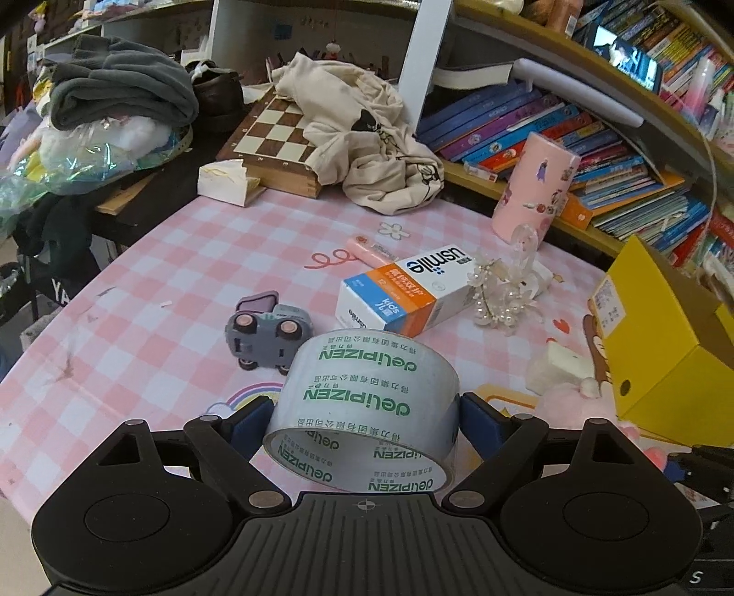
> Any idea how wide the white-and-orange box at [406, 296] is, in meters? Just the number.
0.063
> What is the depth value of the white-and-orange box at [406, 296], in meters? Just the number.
0.262
